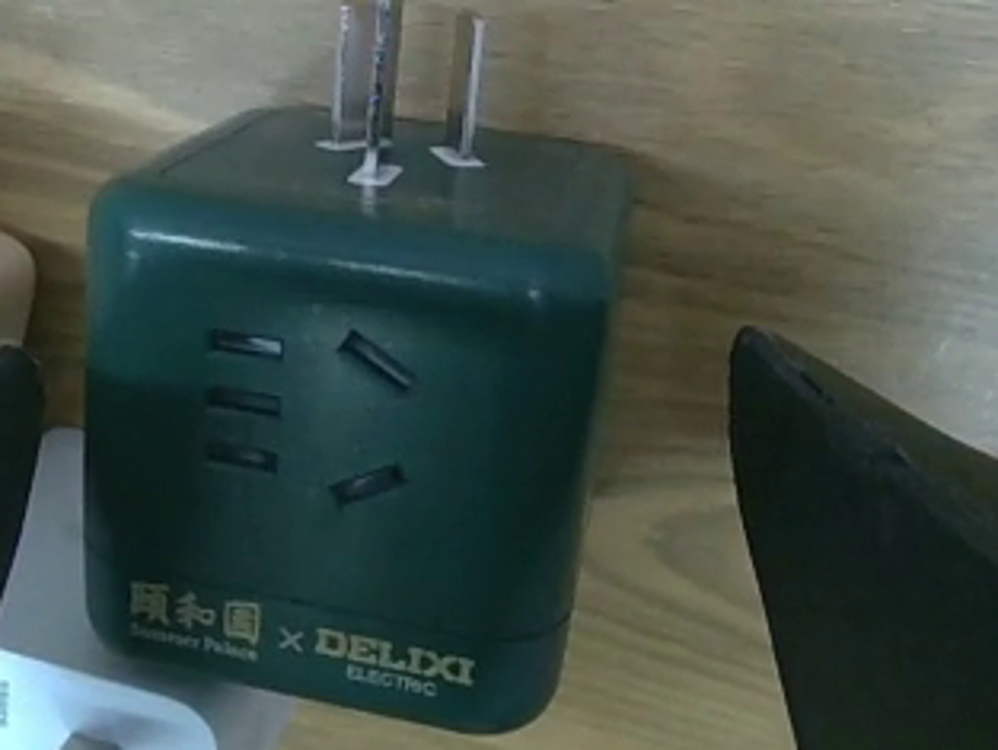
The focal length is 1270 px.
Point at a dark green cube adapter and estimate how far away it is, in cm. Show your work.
Location: (342, 359)
Edge pixels: (89, 314), (598, 386)
Apparent size = √((598 - 89)² + (386 - 314)²) = 514 px
Actual size ≈ 5.3 cm
Depth = focal length × actual size / apparent size = 1270 × 5.3 / 514 = 13.1 cm
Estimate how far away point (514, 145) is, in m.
0.168
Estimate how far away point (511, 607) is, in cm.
13.0
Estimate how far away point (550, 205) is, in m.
0.140
